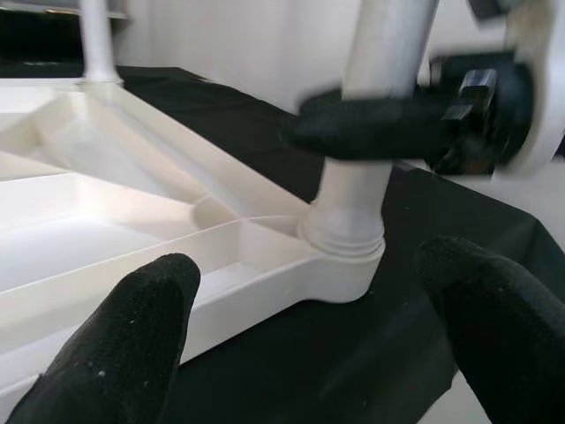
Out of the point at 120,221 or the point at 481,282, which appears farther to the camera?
the point at 120,221

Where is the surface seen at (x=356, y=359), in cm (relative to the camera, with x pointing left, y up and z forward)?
(-3.7, -7.9, 19.0)

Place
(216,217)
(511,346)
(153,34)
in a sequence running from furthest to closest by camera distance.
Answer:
1. (153,34)
2. (216,217)
3. (511,346)

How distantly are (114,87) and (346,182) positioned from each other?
0.388 m

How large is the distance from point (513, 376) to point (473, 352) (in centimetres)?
1.1

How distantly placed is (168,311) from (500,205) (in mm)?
433

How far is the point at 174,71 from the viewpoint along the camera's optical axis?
78.6cm

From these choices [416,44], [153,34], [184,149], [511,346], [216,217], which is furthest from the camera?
[153,34]

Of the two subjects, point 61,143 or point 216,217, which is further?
point 61,143

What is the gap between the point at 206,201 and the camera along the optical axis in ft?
0.787

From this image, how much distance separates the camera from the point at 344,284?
217mm

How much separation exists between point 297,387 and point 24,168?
24.4 centimetres

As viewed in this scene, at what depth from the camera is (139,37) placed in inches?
35.64

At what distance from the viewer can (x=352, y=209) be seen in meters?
0.207

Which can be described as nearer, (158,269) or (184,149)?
(158,269)

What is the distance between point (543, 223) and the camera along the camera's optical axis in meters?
0.447

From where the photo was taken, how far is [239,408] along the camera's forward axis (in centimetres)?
15.7

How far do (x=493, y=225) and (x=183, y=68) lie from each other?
747mm

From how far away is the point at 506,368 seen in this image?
0.067 metres

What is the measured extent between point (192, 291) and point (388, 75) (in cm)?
14.0

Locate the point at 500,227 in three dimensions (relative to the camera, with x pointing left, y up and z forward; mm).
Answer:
(-217, -17, 364)

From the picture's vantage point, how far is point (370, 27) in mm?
175

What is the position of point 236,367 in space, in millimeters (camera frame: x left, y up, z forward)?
(24, -76, 173)
